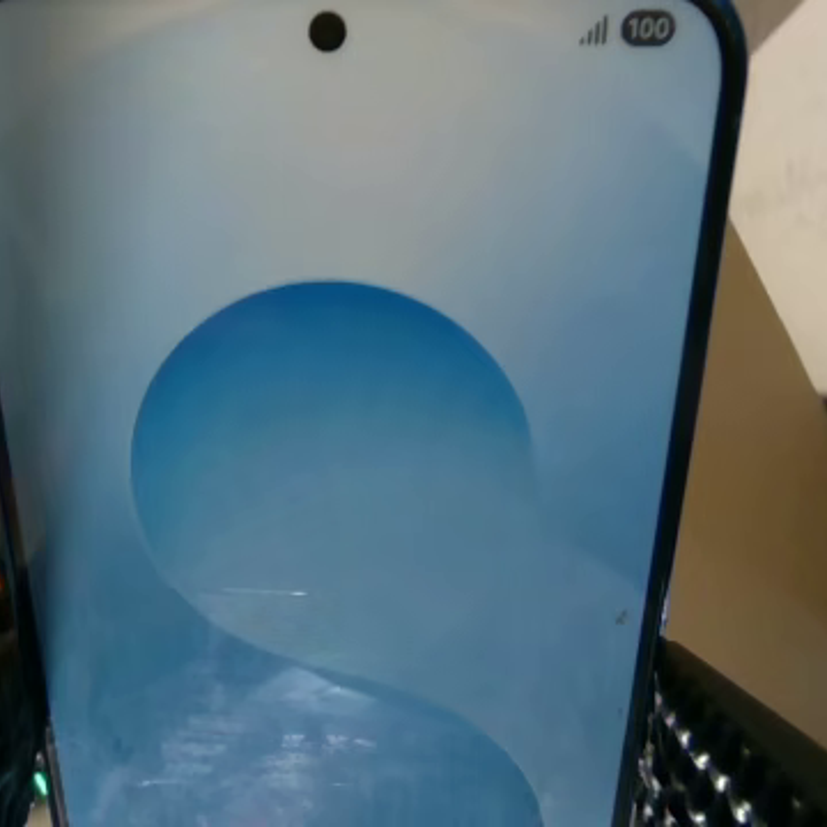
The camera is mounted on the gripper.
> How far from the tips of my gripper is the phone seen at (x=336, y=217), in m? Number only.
0.058
